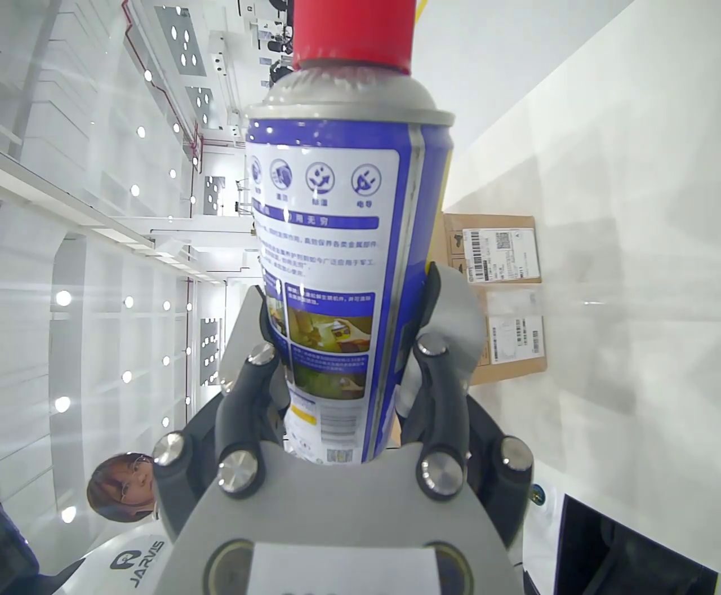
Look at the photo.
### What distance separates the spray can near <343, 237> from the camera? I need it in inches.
2.8 inches

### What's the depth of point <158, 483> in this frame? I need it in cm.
6.2 centimetres

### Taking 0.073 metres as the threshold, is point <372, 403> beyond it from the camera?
yes

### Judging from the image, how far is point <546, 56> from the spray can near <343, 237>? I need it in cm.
149.8 centimetres

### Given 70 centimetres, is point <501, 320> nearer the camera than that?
yes

